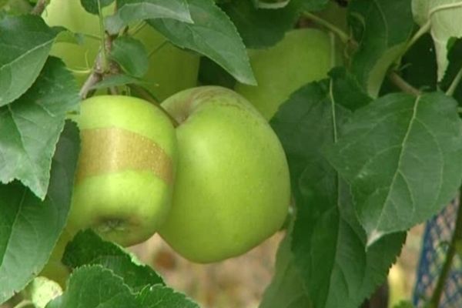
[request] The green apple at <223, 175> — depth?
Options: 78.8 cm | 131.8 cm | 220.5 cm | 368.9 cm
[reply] 78.8 cm
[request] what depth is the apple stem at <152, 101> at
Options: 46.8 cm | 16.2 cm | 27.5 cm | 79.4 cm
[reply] 79.4 cm
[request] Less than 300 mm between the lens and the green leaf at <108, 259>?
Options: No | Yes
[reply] No
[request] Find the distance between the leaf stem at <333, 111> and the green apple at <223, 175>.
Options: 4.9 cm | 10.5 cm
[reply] 10.5 cm
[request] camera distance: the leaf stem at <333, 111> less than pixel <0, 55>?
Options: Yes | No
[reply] No
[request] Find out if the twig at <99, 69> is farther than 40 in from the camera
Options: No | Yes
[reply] No
